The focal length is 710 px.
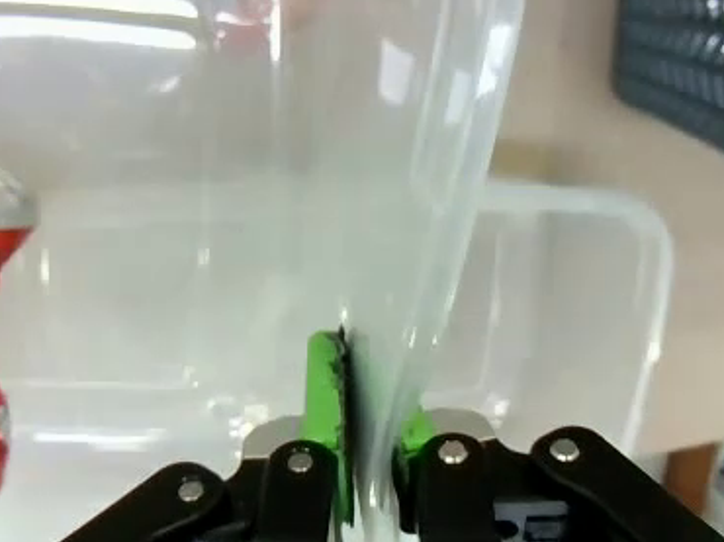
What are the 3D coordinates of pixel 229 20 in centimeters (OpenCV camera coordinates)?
(-6.2, -11.7, 31.6)

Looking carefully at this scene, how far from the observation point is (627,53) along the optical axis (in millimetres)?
359

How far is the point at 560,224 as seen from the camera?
1.334 feet

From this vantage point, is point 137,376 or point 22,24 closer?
point 22,24

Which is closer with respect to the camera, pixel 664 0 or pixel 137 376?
pixel 664 0

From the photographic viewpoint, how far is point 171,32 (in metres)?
0.31

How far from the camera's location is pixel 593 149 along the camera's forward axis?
0.40 metres

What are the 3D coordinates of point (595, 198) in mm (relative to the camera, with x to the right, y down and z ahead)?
(101, -30, 295)

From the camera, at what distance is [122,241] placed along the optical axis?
351 millimetres

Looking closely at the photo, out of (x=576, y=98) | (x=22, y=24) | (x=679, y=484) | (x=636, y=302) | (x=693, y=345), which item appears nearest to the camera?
(x=22, y=24)

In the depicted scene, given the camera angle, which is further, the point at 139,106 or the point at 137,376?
the point at 137,376

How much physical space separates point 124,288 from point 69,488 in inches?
5.82

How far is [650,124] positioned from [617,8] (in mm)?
74

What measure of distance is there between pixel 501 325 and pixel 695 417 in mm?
207

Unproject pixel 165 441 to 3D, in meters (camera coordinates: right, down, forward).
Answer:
(-0.116, 0.103, 0.407)

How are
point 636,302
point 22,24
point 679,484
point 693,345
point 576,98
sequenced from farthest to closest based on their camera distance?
1. point 679,484
2. point 693,345
3. point 576,98
4. point 636,302
5. point 22,24

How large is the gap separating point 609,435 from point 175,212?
258 mm

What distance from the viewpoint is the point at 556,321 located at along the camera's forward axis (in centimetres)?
43.2

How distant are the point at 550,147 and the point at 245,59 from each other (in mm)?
177

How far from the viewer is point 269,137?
34.3 centimetres

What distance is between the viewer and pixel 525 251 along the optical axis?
16.13 inches

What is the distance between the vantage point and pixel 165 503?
100 mm

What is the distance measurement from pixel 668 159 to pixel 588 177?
5.9cm
